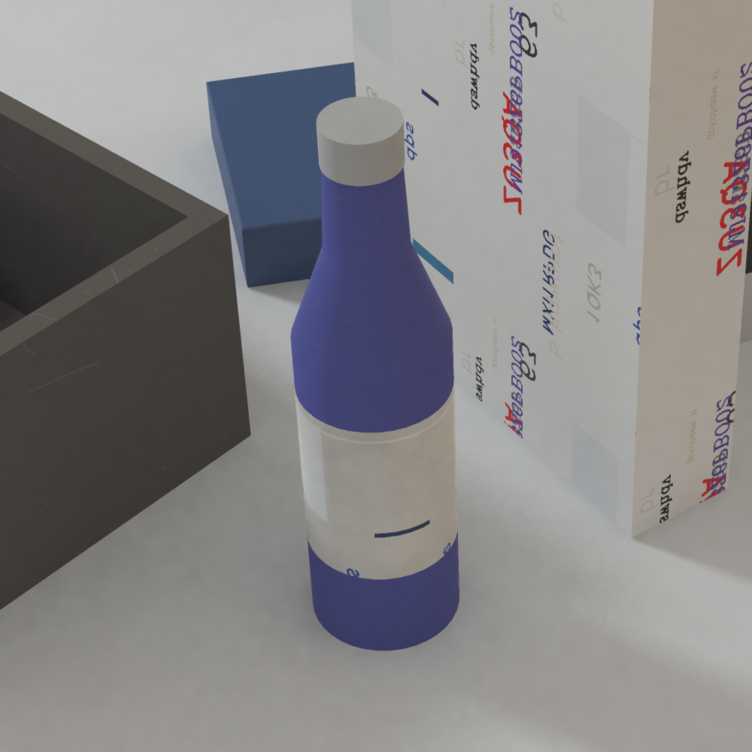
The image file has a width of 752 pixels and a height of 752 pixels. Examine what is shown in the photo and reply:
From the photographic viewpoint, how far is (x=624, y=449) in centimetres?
91.8

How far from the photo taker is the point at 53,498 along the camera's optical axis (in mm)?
921

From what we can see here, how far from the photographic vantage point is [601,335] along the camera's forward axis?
35.35 inches

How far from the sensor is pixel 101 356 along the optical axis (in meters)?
0.91

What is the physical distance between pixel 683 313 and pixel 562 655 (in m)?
0.14

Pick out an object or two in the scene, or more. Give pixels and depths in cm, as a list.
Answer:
- bottle [374, 398]: 81.6 cm

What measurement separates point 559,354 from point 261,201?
211 millimetres

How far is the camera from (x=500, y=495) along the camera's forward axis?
0.97 meters

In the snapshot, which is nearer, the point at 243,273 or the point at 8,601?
the point at 8,601

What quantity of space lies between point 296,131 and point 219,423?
0.668ft

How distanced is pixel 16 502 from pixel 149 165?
312mm

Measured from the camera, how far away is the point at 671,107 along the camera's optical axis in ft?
2.67

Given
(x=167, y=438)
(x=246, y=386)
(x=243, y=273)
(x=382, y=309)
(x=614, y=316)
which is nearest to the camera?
(x=382, y=309)

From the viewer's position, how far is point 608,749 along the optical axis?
855 millimetres

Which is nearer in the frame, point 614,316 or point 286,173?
point 614,316

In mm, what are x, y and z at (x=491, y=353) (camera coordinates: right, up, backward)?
(50, 10, -987)

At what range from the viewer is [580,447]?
95.0 centimetres

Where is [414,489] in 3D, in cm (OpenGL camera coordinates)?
(1.5, -4.2, -84.8)
